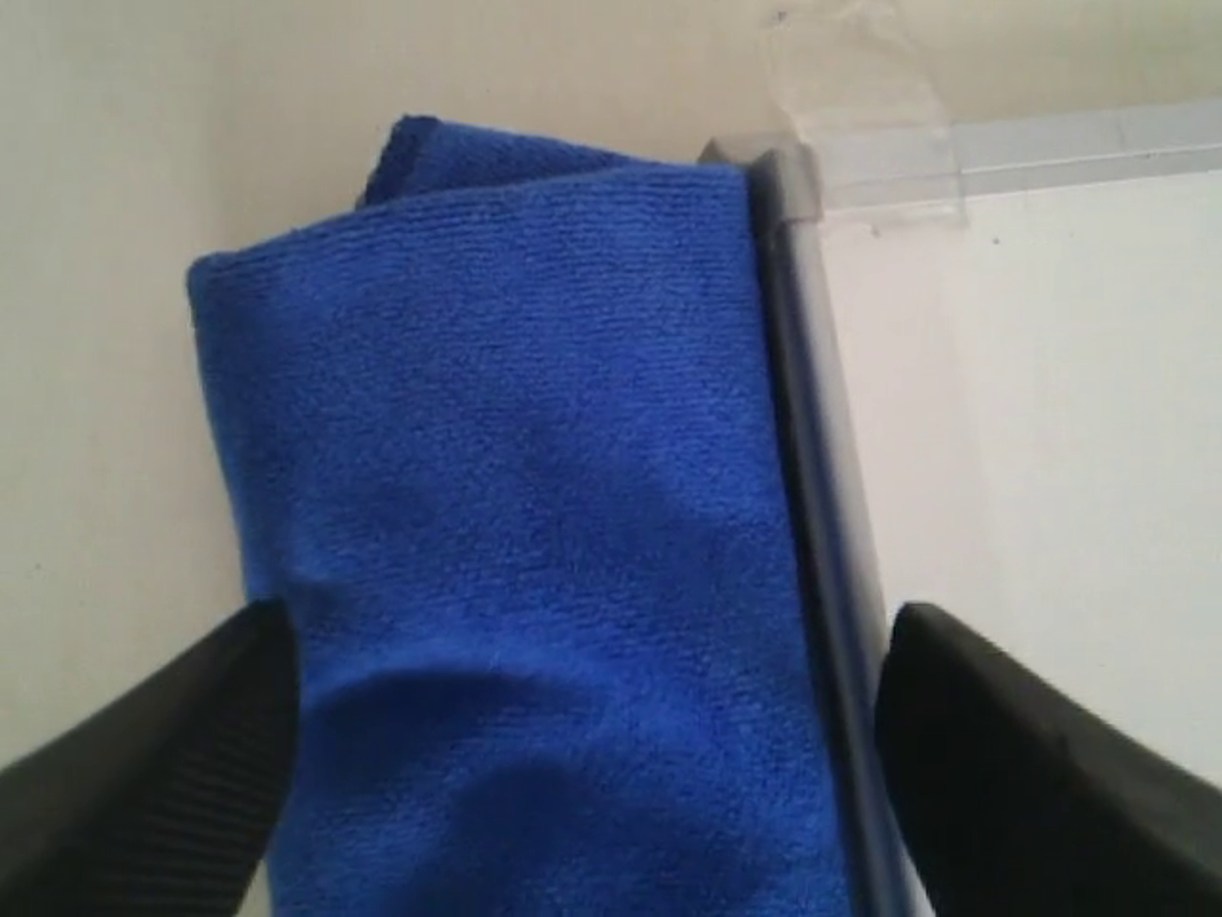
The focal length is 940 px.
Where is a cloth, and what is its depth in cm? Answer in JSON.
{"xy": [518, 572], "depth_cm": 11.6}
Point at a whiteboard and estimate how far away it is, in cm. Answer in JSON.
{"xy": [1032, 419], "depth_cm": 16.2}
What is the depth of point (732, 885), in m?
0.12
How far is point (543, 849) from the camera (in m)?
0.12
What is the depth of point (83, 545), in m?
0.14
